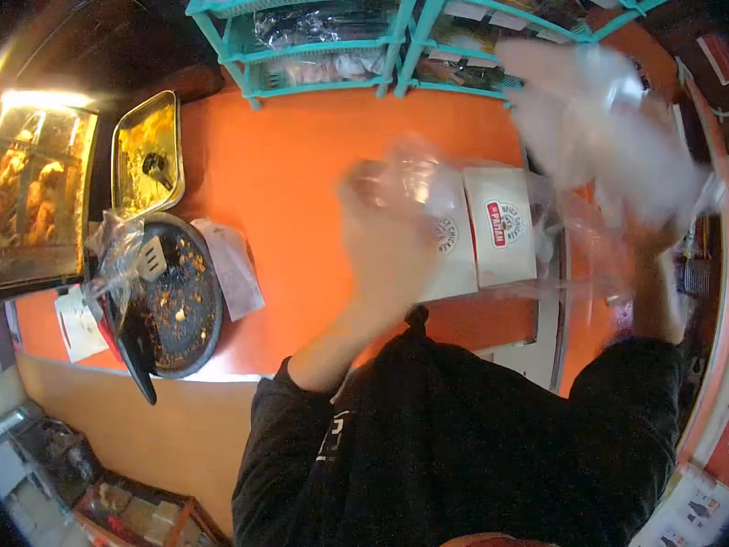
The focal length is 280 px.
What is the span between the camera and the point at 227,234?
491 millimetres

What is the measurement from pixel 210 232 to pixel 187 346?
245 mm

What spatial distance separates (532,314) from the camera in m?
0.551

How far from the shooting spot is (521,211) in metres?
0.376

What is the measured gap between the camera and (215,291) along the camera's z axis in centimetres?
47.8

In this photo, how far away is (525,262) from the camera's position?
0.383 metres

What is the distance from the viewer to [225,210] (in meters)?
0.521

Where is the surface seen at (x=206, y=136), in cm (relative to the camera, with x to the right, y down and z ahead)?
(-35.2, -30.5, 49.7)

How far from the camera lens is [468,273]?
14.90 inches

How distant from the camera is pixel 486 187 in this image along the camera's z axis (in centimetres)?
37.1

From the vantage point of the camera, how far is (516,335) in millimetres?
550

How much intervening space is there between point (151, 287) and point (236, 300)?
0.224m

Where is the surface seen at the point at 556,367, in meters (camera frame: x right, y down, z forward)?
(0.455, 0.219, 0.523)

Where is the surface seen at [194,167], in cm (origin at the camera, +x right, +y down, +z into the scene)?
(-37.7, -23.9, 50.8)
